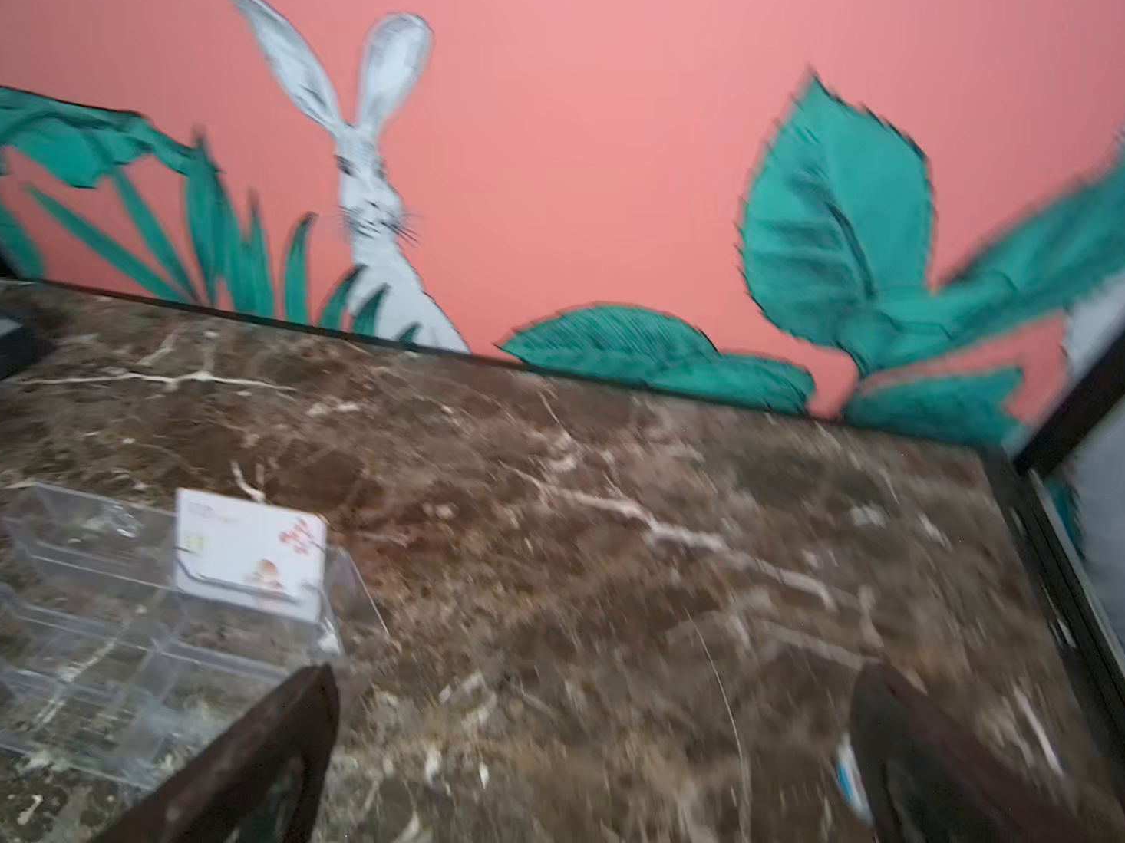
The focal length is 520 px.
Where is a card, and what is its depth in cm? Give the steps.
Location: (250, 550)
Opposite edges: (237, 604), (258, 503)
Size in the image = √((258 - 237)² + (604 - 503)²) = 103 px
True size ≈ 5.6 cm
Distance = focal length · true size / size in the image = 520 · 5.6 / 103 = 28.3 cm
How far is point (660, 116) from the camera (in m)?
0.41
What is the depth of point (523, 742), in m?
0.31
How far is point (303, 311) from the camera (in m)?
0.60
